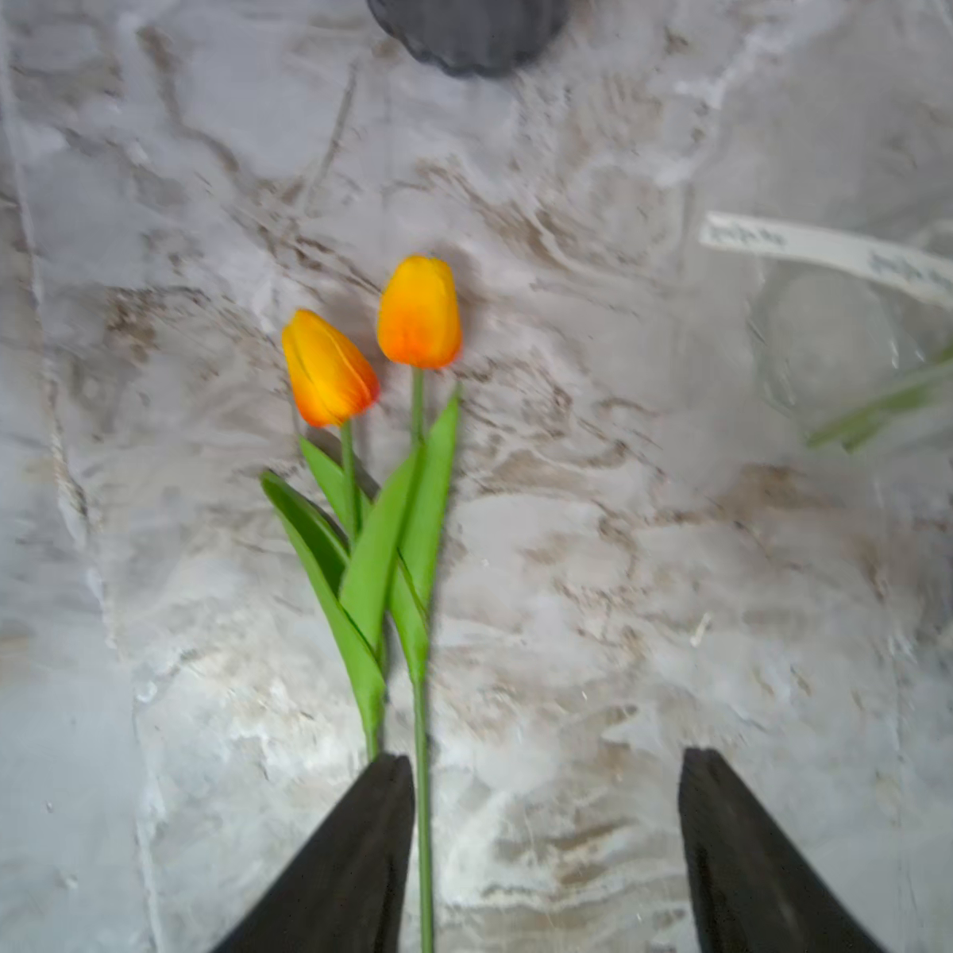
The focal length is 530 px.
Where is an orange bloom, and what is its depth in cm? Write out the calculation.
Pixel: (421, 319)
Edges: (380, 312), (457, 312)
Size in pixels = 457 − 380 = 77 px
Actual size ≈ 3.2 cm
Distance from the camera = focal length × actual size ÷ size in pixels = 530 × 3.2 ÷ 77 = 22.0 cm
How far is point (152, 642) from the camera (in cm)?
23.0
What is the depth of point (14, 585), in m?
0.22
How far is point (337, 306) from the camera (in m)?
0.24
